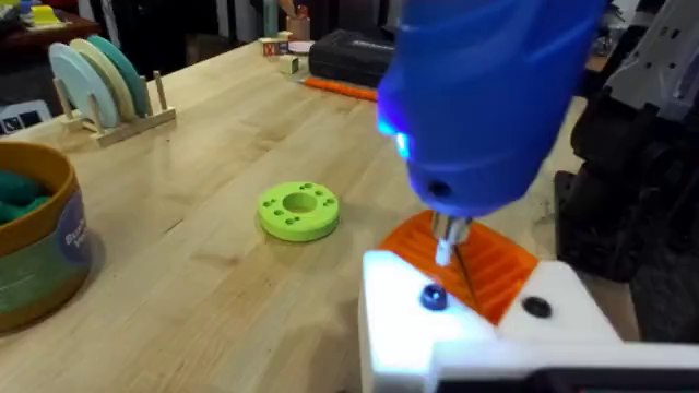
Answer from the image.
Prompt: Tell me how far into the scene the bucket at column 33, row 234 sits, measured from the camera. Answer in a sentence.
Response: The distance from the camera to the bucket at column 33, row 234 is 0.274 m.

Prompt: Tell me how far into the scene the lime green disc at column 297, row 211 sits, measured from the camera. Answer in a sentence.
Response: The distance from the camera to the lime green disc at column 297, row 211 is 0.447 m.

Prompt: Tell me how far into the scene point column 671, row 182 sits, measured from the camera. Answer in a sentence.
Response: The distance from the camera to point column 671, row 182 is 0.364 m.

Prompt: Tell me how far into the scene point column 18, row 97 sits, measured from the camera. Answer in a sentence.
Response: The distance from the camera to point column 18, row 97 is 1.366 m.

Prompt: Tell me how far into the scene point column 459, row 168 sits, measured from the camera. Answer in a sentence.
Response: The distance from the camera to point column 459, row 168 is 0.097 m.

